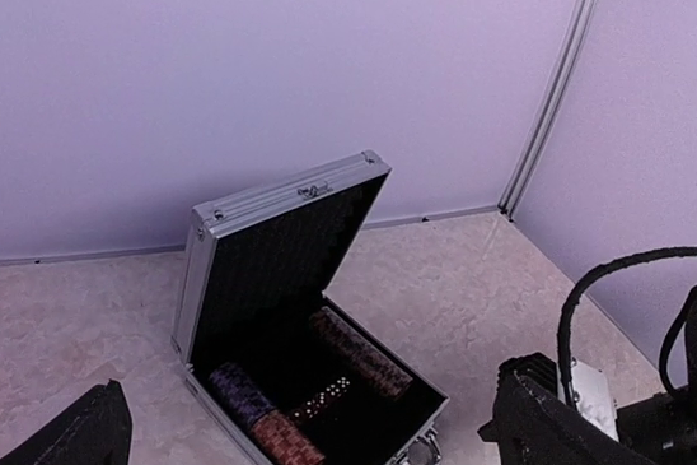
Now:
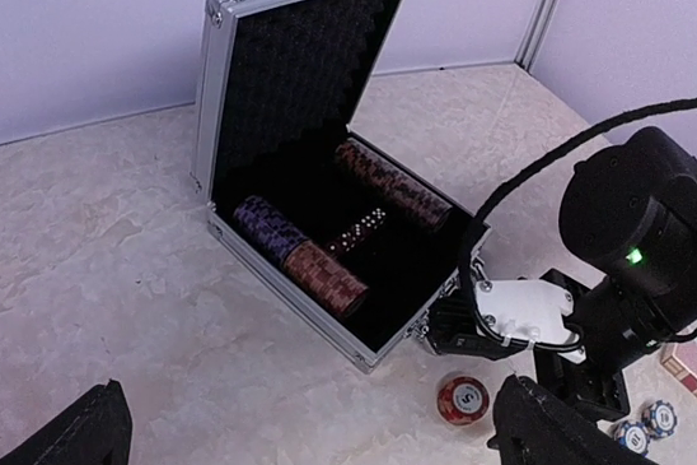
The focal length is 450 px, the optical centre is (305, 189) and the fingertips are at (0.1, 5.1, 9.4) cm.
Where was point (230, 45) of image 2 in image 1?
[211, 257]
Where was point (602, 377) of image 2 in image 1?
out of view
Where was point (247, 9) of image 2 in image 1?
[227, 228]
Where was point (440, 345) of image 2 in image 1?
out of view
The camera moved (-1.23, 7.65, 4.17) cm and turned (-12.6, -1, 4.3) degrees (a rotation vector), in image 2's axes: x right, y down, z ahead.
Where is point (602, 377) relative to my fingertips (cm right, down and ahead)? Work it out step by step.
Same point in image 1: out of view, so can't triangulate
Depth ≈ 21.6 cm
Right of the camera ≈ 18.1 cm
Down from the camera ≈ 11.5 cm
From the fingertips = (right, down, depth) − fingertips = (18.1, 11.5, 21.6) − (0.1, 5.1, 9.4) = (18.0, 6.4, 12.2) cm
Between the fingers? no
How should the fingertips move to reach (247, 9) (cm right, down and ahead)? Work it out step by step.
Same point in image 1: (227, 228)
Lens distortion: too large to triangulate
Depth ≈ 26.8 cm
Right of the camera ≈ -3.7 cm
Down from the camera ≈ -11.4 cm
From the fingertips = (right, down, depth) − fingertips = (-3.7, -11.4, 26.8) − (0.1, 5.1, 9.4) = (-3.8, -16.5, 17.4) cm
Between the fingers? no
